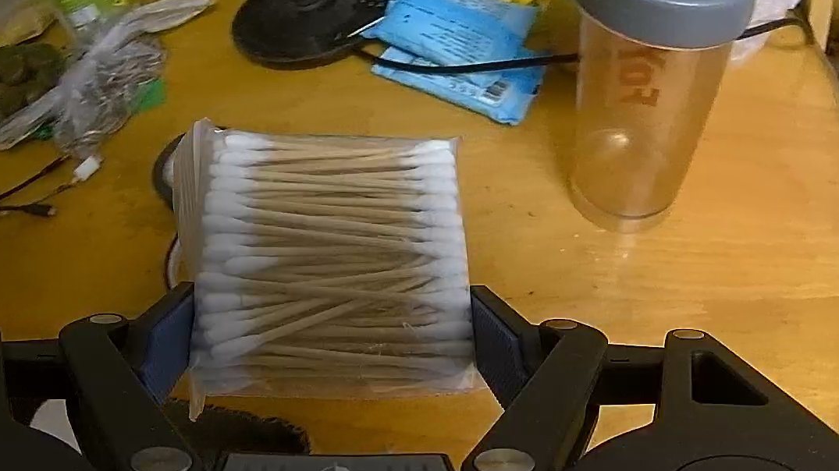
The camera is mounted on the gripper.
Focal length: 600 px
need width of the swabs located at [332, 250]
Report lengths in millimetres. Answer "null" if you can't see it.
about 63 mm
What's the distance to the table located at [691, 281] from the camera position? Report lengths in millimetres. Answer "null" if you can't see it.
about 265 mm
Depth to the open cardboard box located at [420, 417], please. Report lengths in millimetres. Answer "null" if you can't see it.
null
